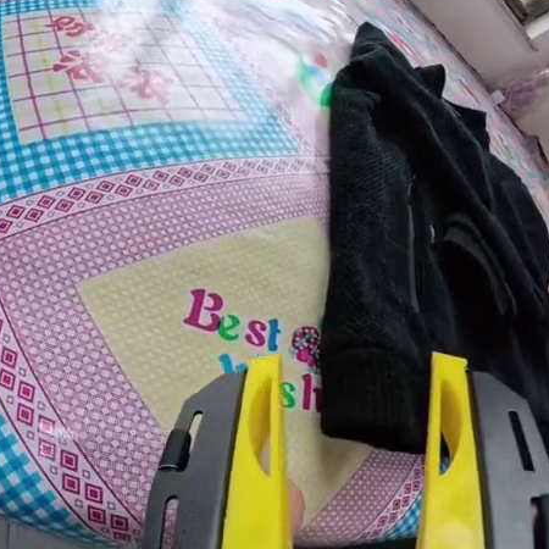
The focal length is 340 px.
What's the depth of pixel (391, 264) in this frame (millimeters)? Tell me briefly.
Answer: Somewhere near 259 mm.
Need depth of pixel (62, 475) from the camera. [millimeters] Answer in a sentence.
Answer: Its depth is about 136 mm.
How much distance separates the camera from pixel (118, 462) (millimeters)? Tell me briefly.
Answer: 150 mm from the camera.
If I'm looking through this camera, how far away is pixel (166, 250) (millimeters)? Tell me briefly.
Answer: Approximately 216 mm.
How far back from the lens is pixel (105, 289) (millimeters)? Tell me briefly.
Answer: Somewhere near 188 mm.
